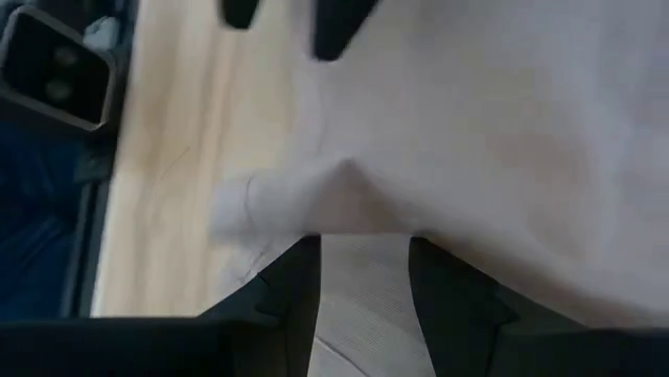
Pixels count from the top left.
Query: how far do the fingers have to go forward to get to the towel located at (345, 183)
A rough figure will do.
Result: 0.02 m.
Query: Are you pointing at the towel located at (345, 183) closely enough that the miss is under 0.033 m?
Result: yes
